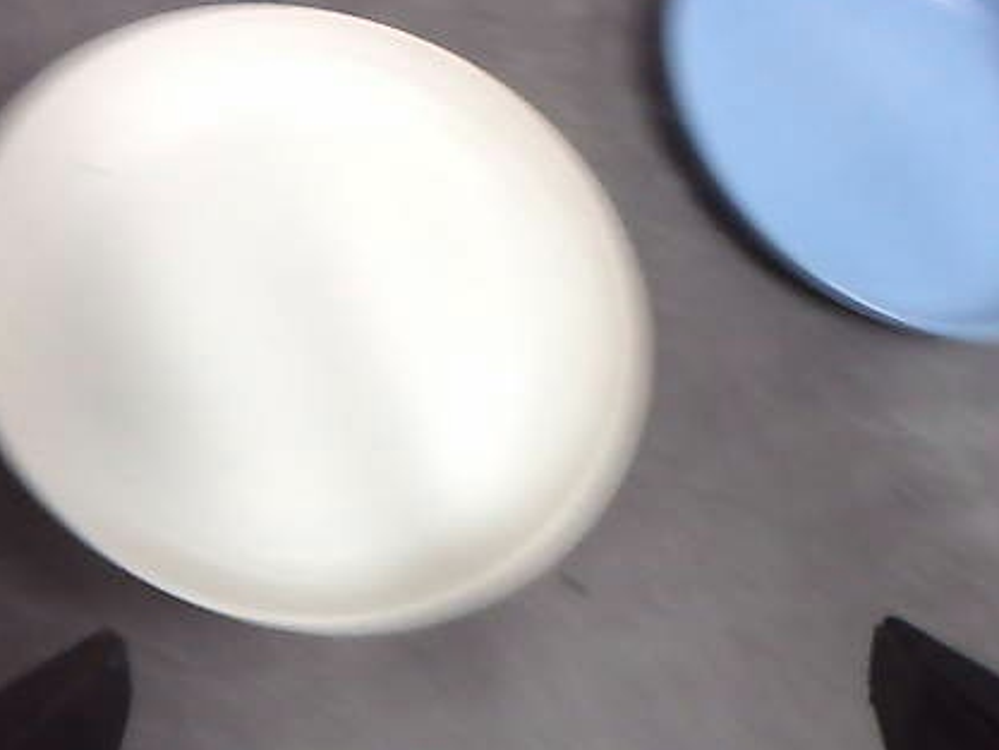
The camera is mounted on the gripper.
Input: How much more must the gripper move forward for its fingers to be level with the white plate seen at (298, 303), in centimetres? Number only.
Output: 23.4
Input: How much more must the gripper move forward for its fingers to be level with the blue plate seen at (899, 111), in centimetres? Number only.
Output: 36.0
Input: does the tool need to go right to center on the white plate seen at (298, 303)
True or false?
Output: False.
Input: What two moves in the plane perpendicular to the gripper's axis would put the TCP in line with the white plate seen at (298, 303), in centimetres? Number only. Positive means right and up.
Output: (-6.8, -2.4)
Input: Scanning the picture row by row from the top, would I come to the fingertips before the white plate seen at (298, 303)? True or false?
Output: False.
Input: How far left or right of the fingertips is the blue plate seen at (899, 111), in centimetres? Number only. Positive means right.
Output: 16.2
